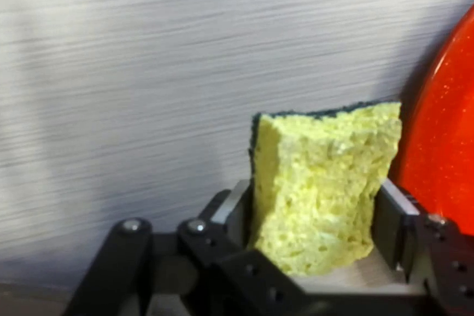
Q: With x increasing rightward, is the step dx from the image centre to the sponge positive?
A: yes
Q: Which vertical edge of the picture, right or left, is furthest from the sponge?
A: left
